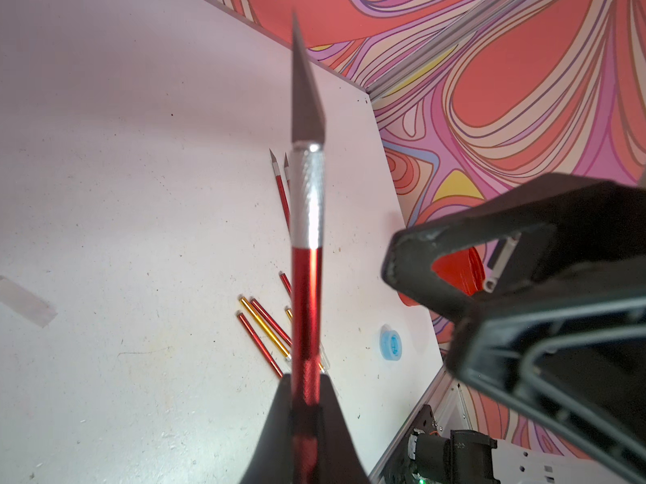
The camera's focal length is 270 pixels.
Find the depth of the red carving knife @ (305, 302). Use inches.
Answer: 2.6 in
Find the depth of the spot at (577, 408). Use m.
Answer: 0.071 m
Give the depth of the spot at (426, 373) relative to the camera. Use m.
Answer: 0.628 m
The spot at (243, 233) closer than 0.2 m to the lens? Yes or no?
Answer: No
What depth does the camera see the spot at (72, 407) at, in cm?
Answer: 18.9 cm
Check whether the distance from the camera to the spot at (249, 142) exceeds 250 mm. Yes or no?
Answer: Yes
